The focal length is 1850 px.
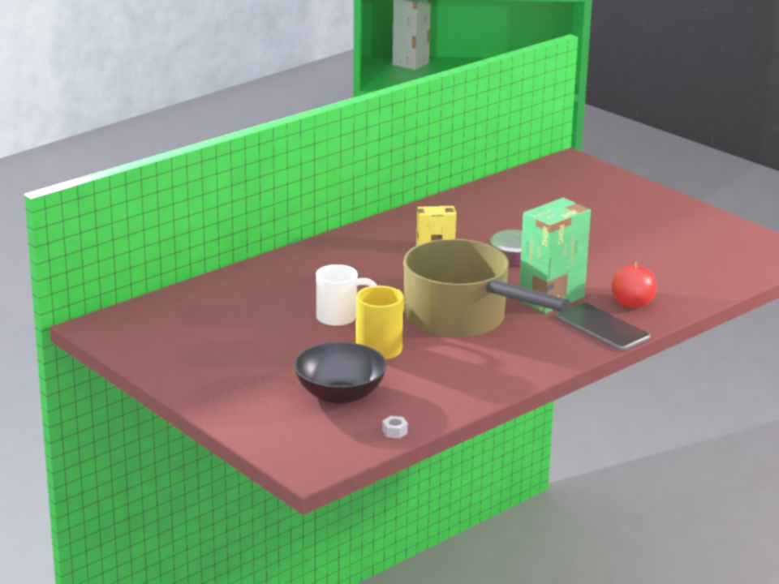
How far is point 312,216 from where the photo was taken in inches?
129.99

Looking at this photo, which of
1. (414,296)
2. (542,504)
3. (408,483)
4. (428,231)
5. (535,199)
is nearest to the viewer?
(414,296)

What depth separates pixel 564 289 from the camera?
120.51 inches

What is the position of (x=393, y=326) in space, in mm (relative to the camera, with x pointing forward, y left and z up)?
(2883, -7, -54)

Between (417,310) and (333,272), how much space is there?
0.516ft

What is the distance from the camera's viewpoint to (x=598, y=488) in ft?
13.400

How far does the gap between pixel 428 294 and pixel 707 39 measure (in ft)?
9.986

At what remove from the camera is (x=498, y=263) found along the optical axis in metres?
3.047

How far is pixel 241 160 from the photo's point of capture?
3142 mm

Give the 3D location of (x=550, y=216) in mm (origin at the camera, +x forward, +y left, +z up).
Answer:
(3003, -262, 122)

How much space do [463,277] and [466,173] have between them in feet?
1.564

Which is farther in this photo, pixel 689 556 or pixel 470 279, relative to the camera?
pixel 689 556

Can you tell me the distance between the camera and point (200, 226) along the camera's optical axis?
3134mm

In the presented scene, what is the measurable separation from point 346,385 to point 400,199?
0.700 metres

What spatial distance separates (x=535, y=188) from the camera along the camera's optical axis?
11.509 feet

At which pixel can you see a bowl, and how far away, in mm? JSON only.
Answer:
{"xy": [340, 371], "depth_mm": 2842}

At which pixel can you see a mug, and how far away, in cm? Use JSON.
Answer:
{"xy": [337, 294], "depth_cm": 297.6}

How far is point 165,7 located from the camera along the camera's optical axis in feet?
19.555
